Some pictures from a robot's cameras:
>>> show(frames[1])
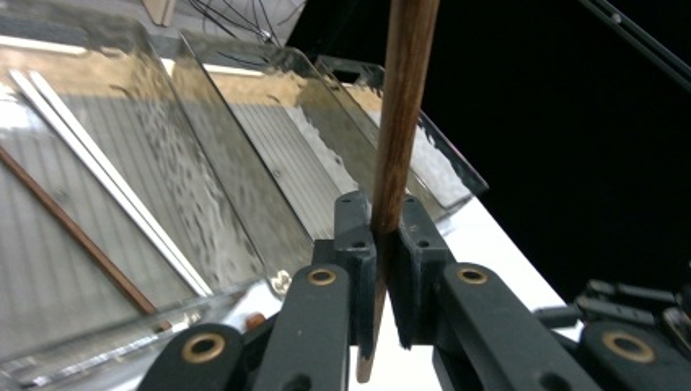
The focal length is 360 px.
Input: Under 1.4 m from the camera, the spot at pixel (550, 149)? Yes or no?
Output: yes
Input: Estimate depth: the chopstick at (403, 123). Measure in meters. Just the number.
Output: 0.071
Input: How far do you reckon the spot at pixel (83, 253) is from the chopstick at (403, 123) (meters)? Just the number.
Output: 0.255
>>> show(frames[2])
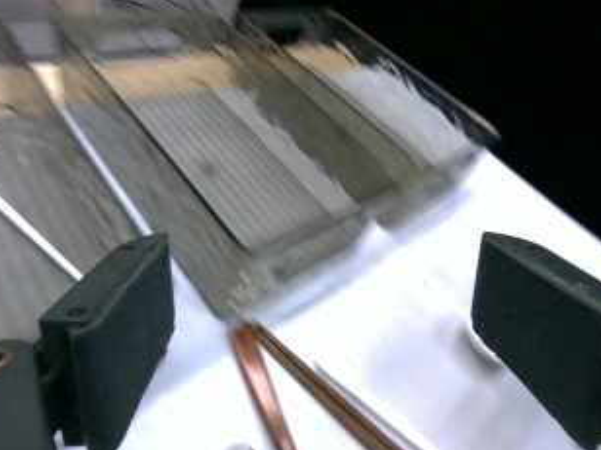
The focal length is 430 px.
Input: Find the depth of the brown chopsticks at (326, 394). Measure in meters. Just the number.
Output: 0.271
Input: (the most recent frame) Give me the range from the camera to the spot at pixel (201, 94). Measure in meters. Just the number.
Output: 0.442
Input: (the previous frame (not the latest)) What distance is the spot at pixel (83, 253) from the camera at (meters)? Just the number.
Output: 0.236
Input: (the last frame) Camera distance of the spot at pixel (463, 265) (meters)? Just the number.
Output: 0.405
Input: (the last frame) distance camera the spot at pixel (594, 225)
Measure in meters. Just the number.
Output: 1.085
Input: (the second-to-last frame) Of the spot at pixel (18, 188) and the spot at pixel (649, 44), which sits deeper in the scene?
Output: spot at pixel (649, 44)
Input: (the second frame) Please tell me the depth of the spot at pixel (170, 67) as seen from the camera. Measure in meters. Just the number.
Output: 0.423
